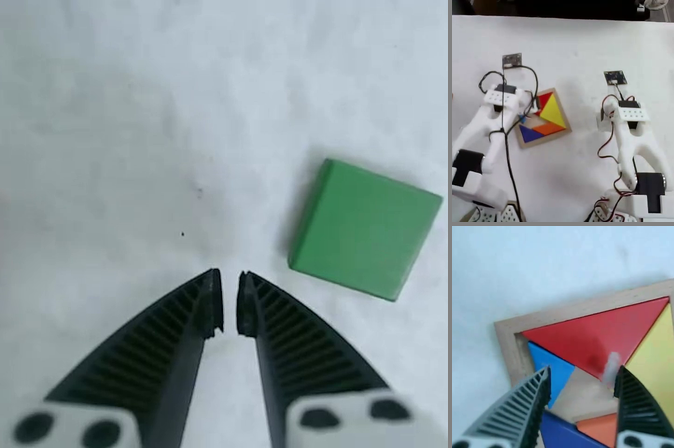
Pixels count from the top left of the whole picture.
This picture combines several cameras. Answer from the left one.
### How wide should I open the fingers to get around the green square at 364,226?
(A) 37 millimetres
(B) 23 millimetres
A

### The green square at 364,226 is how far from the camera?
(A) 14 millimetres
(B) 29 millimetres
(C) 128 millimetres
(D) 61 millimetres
C

